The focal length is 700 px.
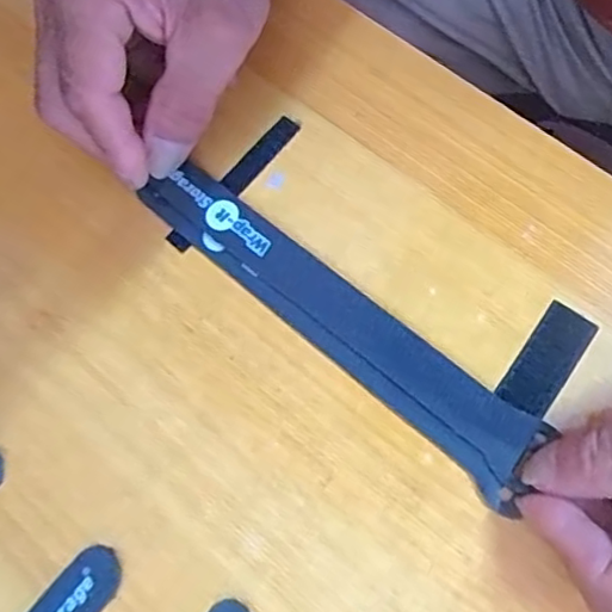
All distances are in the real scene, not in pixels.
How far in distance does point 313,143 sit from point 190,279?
75mm

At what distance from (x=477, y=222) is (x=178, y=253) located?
12.3 centimetres

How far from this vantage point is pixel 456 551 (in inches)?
10.11

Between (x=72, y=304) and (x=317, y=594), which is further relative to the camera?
(x=72, y=304)

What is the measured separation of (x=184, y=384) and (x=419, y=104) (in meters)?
0.148

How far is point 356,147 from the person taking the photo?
11.46 inches

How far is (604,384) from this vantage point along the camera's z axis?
0.258 metres

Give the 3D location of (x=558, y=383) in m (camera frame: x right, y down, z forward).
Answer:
(0.094, 0.028, 0.259)

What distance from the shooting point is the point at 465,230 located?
0.908 feet

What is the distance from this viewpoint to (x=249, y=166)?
29.9cm

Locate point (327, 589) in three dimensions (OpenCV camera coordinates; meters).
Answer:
(0.009, 0.094, 0.263)

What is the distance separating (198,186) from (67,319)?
0.073 m

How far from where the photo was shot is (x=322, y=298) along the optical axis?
280 millimetres

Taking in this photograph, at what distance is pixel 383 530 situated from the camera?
0.263 meters

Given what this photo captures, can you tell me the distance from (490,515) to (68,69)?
218 mm

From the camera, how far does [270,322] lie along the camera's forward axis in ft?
0.931

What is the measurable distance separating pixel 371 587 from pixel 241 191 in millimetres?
156

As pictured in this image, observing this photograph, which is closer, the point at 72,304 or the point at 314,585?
the point at 314,585

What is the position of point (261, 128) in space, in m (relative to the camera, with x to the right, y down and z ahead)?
(-0.019, -0.078, 0.300)

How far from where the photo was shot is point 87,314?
298 millimetres
